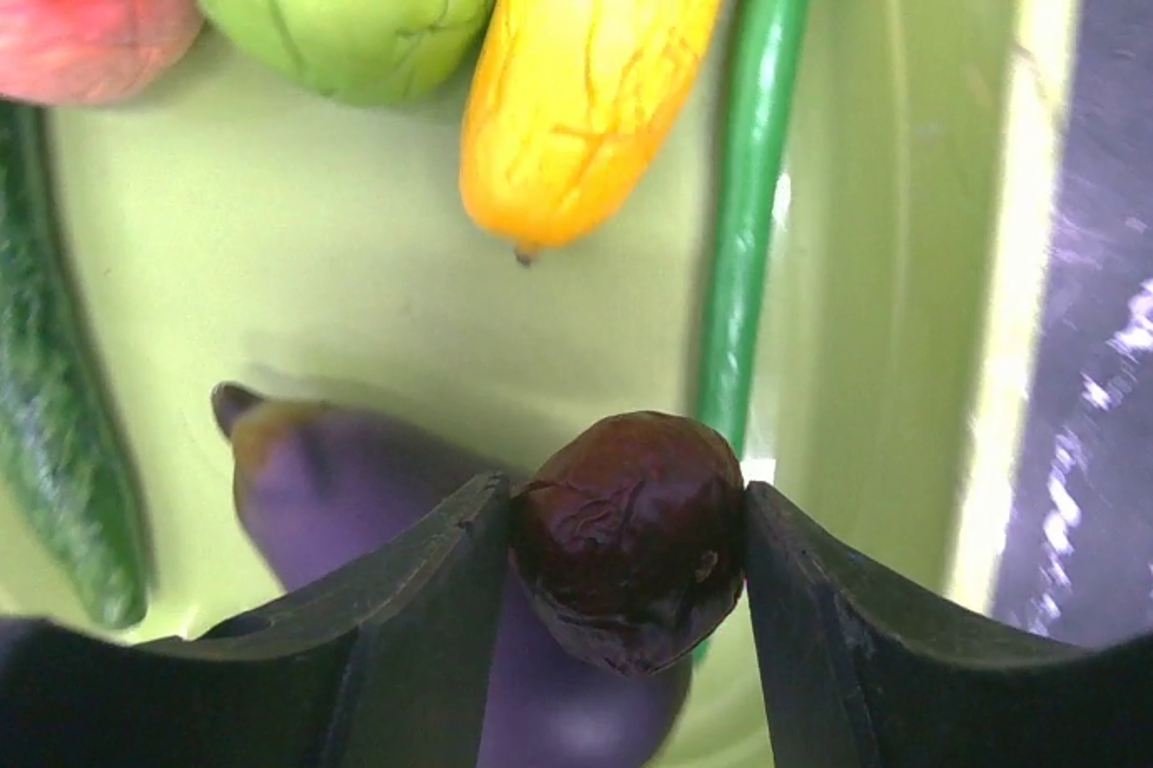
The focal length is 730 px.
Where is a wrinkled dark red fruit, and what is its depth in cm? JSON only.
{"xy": [625, 533], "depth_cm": 12.5}
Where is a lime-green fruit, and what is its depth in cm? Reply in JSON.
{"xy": [370, 50], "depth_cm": 14.4}
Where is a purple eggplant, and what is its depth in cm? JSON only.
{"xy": [345, 471], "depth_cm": 17.2}
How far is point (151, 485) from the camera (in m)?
0.23
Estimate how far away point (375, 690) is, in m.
0.07
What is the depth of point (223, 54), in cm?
19.2
